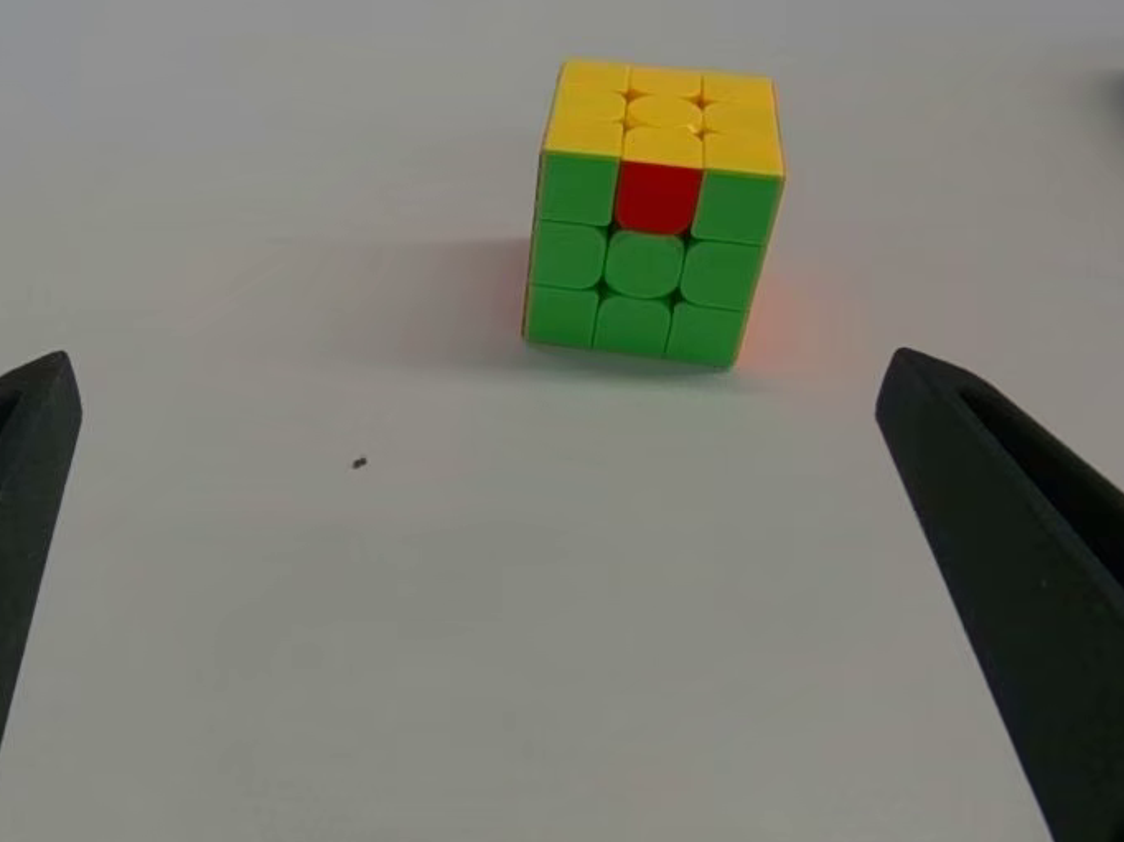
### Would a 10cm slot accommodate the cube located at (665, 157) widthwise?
yes

